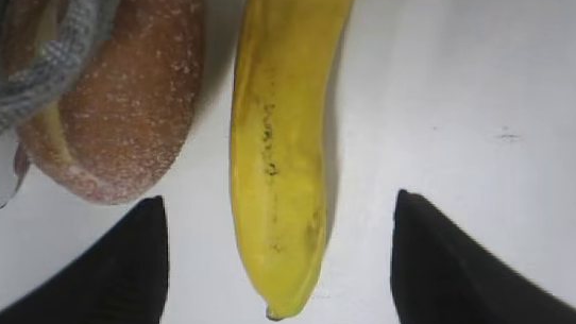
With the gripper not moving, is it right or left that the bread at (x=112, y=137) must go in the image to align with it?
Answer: Right
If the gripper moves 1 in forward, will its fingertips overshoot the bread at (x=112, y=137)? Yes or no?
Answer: No
